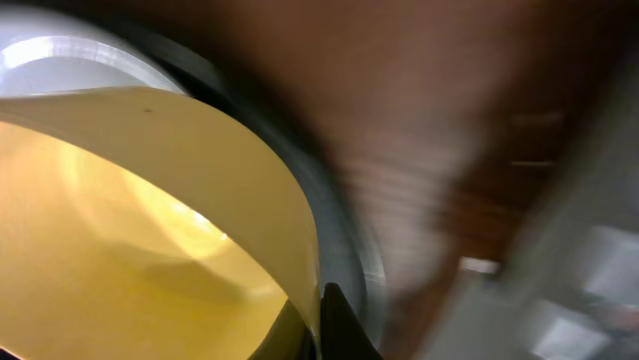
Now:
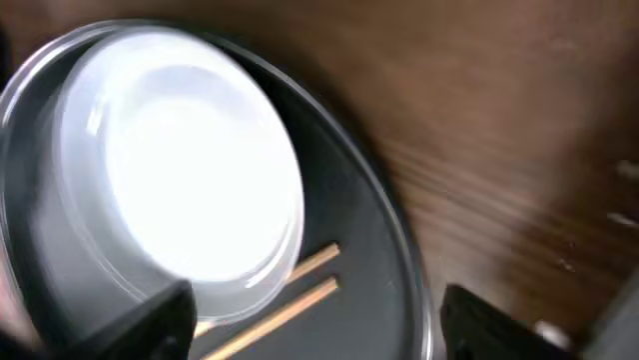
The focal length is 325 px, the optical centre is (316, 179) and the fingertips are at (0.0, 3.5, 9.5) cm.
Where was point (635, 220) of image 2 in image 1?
[529, 162]
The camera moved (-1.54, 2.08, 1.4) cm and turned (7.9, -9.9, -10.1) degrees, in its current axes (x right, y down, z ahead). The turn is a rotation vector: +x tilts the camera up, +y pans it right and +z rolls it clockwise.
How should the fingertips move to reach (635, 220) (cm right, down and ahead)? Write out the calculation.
Same point in image 1: (529, 162)
Lens distortion: small
With the camera's turn undone = (529, 162) rotated by (-7.9, 9.9, 10.1) degrees = (619, 257)
Parallax in y = 257 - 220 = 37 px
Pixels from centre = 257 - 179 = 78 px
Depth = (focal length * move down - pixels from centre * move ahead) / parallax = (325 * 2.08 - 78 * 1.4) / 37 = (676 - 109.2) / 37 = 566.8 / 37 = 15.3 cm
Right of the camera ≈ 15.2 cm
Down from the camera ≈ 2.0 cm
Offset = (right, down, depth) - fingertips = (15.2, 2.0, 15.3) - (0.0, 3.5, 9.5) = (15.2, -1.5, 5.8) cm
Between the fingers? no
